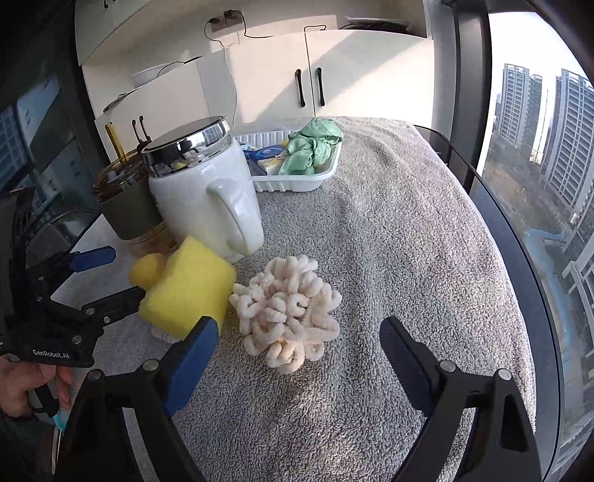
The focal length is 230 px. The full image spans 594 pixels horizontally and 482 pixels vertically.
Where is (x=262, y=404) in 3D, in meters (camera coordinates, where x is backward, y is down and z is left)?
(-0.120, 0.092, 0.022)

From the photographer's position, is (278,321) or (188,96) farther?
(188,96)

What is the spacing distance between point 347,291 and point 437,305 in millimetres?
73

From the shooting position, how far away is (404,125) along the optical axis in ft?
1.510

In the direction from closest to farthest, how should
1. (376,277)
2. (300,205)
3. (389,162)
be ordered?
(376,277) < (300,205) < (389,162)

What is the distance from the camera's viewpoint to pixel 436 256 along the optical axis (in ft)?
0.593

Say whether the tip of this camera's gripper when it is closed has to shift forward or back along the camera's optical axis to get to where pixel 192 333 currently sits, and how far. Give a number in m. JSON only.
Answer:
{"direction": "back", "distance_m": 0.040}

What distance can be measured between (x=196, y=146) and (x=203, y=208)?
0.047m

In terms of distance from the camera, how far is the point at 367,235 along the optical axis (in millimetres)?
205

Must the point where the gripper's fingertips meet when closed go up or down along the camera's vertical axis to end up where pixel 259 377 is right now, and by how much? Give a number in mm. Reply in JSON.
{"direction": "down", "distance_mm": 42}

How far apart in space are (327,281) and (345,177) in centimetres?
17.0

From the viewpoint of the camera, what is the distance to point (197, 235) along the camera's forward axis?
6.67 inches

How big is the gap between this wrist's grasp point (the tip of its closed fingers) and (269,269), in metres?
0.047

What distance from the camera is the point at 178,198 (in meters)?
0.145

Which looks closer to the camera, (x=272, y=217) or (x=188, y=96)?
(x=272, y=217)

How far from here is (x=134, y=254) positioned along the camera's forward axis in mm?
235

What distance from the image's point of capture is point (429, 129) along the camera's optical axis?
0.464 meters

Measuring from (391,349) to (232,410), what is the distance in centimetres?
10.4

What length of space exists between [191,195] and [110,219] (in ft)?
0.379

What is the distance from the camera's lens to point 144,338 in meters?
0.156

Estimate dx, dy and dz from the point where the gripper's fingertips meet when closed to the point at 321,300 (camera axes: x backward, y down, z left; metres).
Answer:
(-0.002, -0.011, -0.013)

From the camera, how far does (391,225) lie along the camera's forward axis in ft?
0.699

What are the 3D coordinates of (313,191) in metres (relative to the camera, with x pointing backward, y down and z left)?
(-0.270, -0.080, -0.019)

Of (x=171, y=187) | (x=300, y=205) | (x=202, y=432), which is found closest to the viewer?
(x=202, y=432)

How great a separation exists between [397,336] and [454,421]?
0.160 feet

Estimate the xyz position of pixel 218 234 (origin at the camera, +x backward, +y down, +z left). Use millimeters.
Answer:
(-175, -18, 64)

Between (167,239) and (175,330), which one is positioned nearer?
(175,330)
